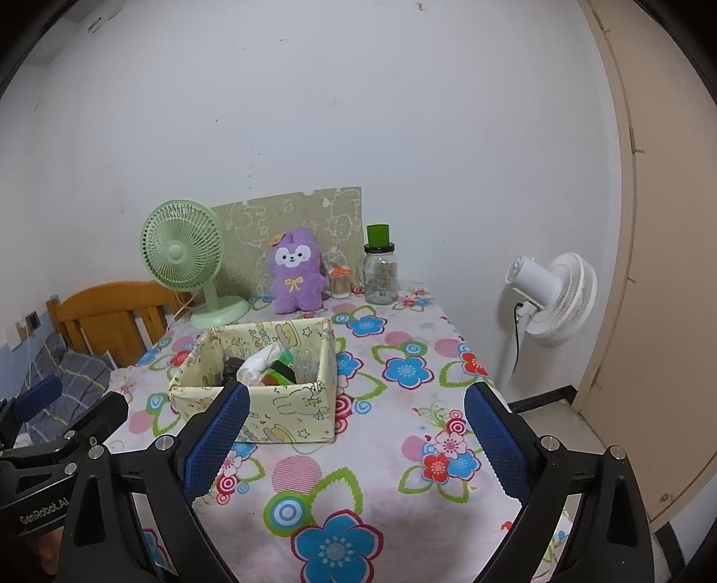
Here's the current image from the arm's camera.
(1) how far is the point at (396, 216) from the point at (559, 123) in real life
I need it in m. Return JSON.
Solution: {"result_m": 0.701}
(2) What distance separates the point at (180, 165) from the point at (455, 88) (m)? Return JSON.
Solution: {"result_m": 0.821}
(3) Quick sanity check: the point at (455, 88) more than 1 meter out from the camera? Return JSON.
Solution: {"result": false}
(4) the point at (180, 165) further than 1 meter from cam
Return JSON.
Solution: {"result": false}
